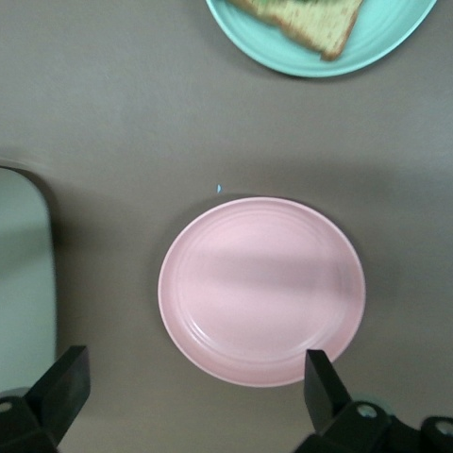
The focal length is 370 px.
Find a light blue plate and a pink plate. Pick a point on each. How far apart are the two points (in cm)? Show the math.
Light blue plate: pixel (384, 24), depth ~ 29.9 cm
Pink plate: pixel (262, 280), depth ~ 37.4 cm
Gap in the image plane ~ 24.0 cm
Depth gap = 37.4 - 29.9 = 7.5 cm
Straight-line distance = sqrt(gap in the image plane**2 + depth gap**2) = sqrt(24.0**2 + 7.5**2) = 25.1 cm
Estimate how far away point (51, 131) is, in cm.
35.0
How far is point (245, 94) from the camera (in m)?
0.330
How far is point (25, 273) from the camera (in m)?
0.315
